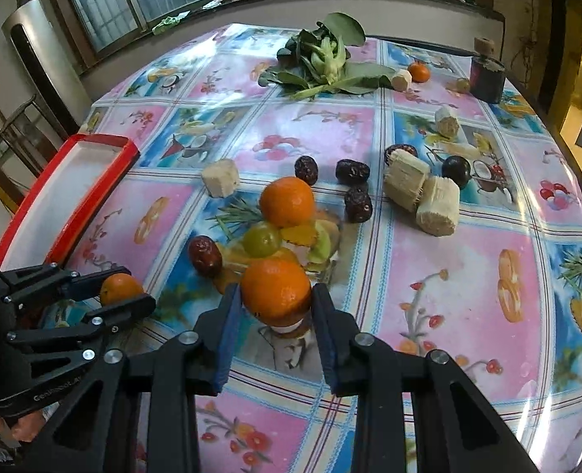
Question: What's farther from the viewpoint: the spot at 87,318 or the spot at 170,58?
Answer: the spot at 170,58

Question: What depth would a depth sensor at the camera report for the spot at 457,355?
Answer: about 10.6 cm

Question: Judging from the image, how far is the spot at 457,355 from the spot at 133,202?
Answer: about 28.5 cm

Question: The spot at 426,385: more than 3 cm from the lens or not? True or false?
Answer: true

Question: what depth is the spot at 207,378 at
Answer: about 6.4 cm

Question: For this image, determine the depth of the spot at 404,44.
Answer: about 35.9 cm

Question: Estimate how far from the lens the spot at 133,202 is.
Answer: about 21.5 cm

